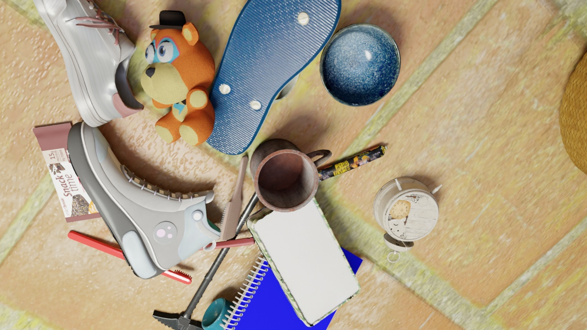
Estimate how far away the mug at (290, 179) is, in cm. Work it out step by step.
Edges: (251, 155), (331, 155)
True size across the line of sight ≈ 11.8 cm
Size in pixels = 331 - 251 = 80 px
Focal length ≈ 420 px
Depth = focal length × true size / size in pixels = 420 × 11.8 / 80 = 62.0 cm
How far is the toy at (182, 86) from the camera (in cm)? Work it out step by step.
Edges: (175, 10), (175, 141)
True size across the line of sight ≈ 17.6 cm
Size in pixels = 141 - 10 = 131 px
Depth = focal length × true size / size in pixels = 420 × 17.6 / 131 = 56.4 cm
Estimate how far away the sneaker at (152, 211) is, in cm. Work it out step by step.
Edges: (80, 121), (166, 270)
True size across the line of sight ≈ 25.9 cm
Size in pixels = √((166 - 80)² + (270 - 121)²) = 172 px
Depth = focal length × true size / size in pixels = 420 × 25.9 / 172 = 63.2 cm
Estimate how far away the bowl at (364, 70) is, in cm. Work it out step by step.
Edges: (359, 23), (359, 106)
True size across the line of sight ≈ 11.9 cm
Size in pixels = 106 - 23 = 83 px
Depth = focal length × true size / size in pixels = 420 × 11.9 / 83 = 60.2 cm
